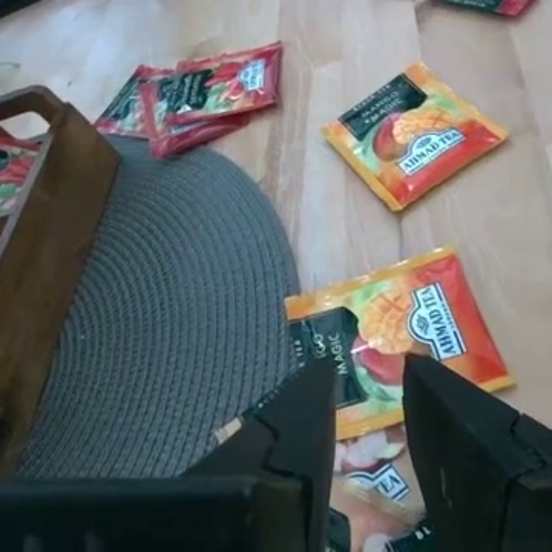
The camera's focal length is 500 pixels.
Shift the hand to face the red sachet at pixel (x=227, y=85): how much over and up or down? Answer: 70 mm left, 65 mm up.
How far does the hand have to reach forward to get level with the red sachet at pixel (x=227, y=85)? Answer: 245 mm.
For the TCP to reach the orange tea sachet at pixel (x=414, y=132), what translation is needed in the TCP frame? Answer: 36 mm right, 41 mm up, 157 mm forward.
